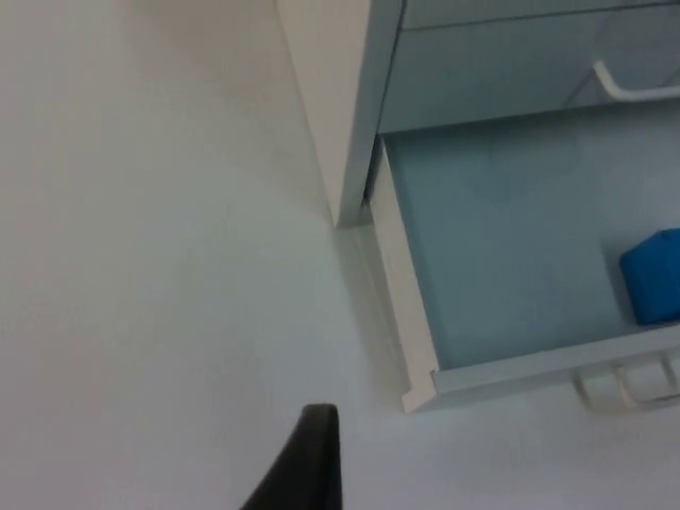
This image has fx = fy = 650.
At what distance from the camera does the tabletop near (150, 276) appear? A rough figure will do. Spell it out. -> Seventeen inches.
What distance is the spot at pixel (317, 337) from the camera at? A rough figure will do. Spell it out. -> Seventeen inches.
Depth of the spot at pixel (361, 204) from the viewer? A rough figure will do. Spell it out. -> Seventeen inches.
what depth is the spot at pixel (155, 282) at
A rough figure will do. Spell it out. -> Seventeen inches.
What's the camera's distance to the spot at pixel (524, 397)? A rough figure will do. Spell it out. -> Sixteen inches.
